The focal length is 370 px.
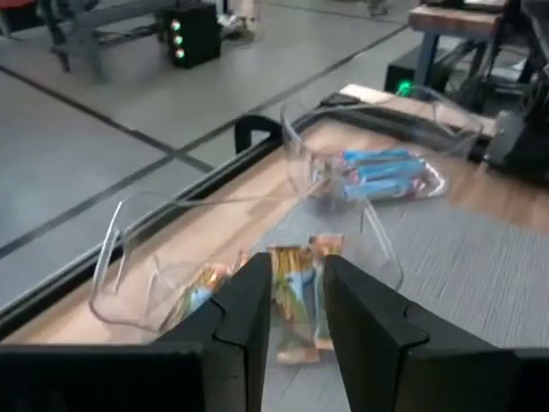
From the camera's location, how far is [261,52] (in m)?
4.089

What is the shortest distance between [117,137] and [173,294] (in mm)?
2461

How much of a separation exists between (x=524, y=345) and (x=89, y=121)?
306.6 cm

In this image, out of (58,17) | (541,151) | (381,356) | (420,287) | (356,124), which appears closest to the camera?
(381,356)

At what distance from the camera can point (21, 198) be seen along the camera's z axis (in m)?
2.067

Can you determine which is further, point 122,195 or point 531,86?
point 122,195

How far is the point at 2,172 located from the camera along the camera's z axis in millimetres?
2279

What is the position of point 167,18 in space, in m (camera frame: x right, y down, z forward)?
(-1.010, -1.763, 3.469)

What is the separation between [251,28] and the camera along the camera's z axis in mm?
4300

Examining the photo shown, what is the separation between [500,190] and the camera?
1.866 feet

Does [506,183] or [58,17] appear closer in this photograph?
[506,183]

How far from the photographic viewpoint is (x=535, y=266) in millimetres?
449

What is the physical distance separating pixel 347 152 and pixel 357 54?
12.187 feet

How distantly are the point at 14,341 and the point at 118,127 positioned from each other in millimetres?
2606

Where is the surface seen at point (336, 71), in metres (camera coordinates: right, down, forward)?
(0.591, -1.277, 3.530)

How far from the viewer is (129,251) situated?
0.484 meters

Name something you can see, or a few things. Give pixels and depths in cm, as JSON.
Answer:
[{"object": "tan bars", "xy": [294, 300], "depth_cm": 38.8}]

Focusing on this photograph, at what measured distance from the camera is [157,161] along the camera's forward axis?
2.348 m
